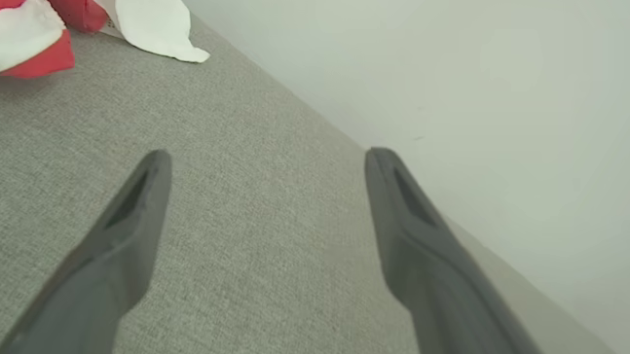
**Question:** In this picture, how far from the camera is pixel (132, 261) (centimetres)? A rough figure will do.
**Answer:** 8 centimetres

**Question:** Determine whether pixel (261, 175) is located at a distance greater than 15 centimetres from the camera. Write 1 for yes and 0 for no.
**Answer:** 1

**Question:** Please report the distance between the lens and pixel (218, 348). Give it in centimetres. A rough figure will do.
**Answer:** 22 centimetres

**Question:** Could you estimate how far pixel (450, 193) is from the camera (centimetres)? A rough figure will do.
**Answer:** 72 centimetres

